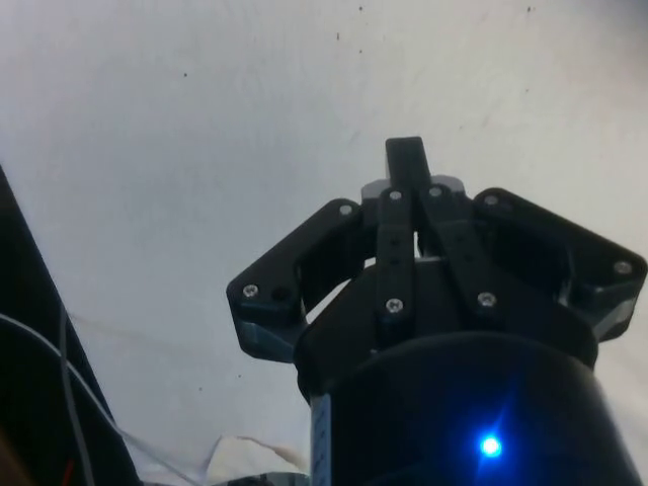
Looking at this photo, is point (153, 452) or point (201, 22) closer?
point (201, 22)

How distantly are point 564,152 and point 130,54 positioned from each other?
0.334 meters

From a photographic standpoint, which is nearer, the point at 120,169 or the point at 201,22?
the point at 201,22

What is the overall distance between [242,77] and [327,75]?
0.062 m

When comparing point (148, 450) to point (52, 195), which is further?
point (148, 450)

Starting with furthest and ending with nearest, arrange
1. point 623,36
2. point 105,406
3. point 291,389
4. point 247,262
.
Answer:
point 105,406
point 291,389
point 247,262
point 623,36

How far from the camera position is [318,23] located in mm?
422

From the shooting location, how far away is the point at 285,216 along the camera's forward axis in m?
0.540

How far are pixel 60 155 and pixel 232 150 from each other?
0.467 feet

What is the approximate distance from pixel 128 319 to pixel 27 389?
1.181 feet

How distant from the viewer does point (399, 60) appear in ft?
1.434

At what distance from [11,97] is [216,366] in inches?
13.82

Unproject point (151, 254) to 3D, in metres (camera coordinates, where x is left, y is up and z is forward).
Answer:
(0.164, -0.001, 0.581)

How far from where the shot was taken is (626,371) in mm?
666

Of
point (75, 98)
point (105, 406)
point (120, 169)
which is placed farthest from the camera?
point (105, 406)

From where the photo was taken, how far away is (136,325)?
25.74 inches

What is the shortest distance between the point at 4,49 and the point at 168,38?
0.399 ft

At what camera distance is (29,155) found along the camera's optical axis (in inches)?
20.07

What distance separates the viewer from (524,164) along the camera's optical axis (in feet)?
1.616

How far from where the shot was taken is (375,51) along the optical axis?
433 millimetres

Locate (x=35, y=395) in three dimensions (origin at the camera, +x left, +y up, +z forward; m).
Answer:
(0.425, -0.207, 0.910)

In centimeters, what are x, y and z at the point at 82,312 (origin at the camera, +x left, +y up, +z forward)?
(25.3, -6.1, 64.5)

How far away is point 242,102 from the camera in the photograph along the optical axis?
46.6 cm
